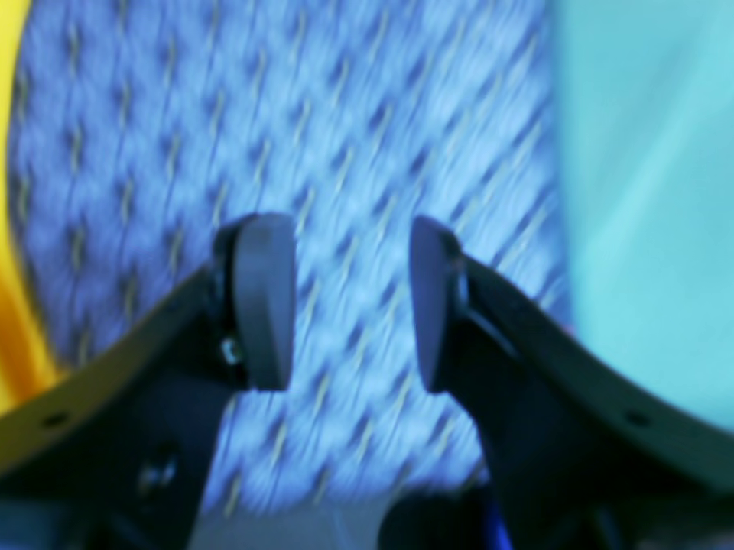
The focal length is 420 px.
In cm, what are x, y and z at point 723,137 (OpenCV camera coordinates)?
(20.6, -8.0, 24.9)

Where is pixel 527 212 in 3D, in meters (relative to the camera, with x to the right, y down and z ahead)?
(0.080, -0.031, 0.214)

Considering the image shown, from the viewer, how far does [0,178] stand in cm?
15.7

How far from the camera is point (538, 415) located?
6.6 cm

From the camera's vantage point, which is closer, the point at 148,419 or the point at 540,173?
the point at 148,419

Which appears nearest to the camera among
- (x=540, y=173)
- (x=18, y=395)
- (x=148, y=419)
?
(x=148, y=419)

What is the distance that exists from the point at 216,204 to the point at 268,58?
0.234 feet

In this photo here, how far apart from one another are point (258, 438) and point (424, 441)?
7.6 centimetres

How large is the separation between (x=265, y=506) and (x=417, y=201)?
0.15 metres

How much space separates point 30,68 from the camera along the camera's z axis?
0.540 ft

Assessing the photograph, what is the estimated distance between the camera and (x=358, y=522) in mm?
184

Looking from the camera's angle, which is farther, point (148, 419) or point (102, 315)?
point (102, 315)

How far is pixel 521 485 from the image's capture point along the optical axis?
72 mm

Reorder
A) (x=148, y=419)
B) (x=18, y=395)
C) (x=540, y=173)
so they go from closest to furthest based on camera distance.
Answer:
(x=148, y=419), (x=18, y=395), (x=540, y=173)

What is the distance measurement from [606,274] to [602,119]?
84 mm

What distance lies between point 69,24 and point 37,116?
41 mm

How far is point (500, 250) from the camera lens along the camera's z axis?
0.21 m

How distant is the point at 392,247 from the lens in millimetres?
197

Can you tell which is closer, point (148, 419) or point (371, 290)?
point (148, 419)

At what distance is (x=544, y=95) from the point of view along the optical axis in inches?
8.70

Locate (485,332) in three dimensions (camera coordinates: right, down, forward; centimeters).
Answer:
(2.1, 1.1, 7.8)

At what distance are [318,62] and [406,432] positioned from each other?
0.578 feet

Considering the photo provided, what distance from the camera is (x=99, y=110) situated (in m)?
0.17
